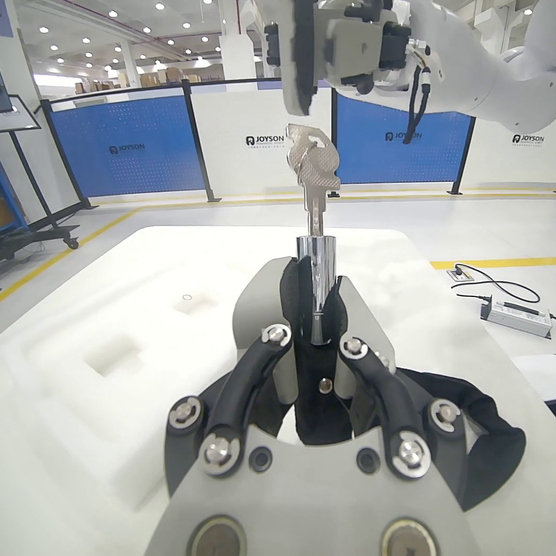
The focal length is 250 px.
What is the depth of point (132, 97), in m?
2.315
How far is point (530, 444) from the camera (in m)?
0.190
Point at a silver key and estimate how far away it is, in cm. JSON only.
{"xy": [313, 157], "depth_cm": 11.3}
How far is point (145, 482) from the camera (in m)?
0.148
